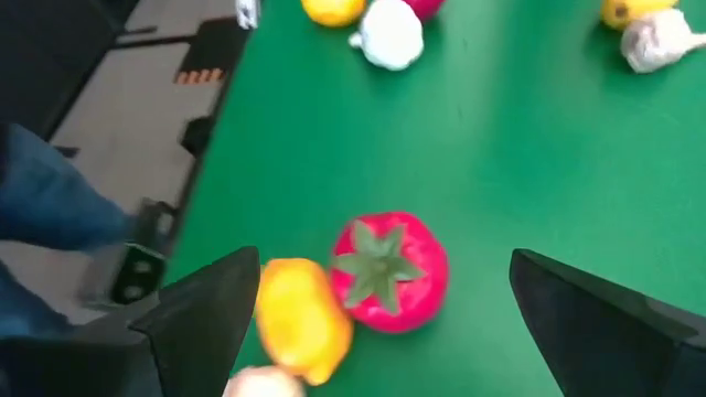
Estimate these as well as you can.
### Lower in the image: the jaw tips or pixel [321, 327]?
In the image, pixel [321, 327] appears lower than the jaw tips.

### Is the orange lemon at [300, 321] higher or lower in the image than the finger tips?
In the image, the orange lemon at [300, 321] appears lower than the finger tips.

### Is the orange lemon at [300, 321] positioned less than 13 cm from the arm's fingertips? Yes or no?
yes

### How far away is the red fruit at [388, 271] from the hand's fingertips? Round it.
About 0.07 m straight-line.

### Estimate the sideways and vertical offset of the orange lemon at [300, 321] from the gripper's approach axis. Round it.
Move 0.04 m to the left and 0.07 m down.

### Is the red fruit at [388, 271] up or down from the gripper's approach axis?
To aim directly at the red fruit at [388, 271], the end effector must shift, in its own frame, down.

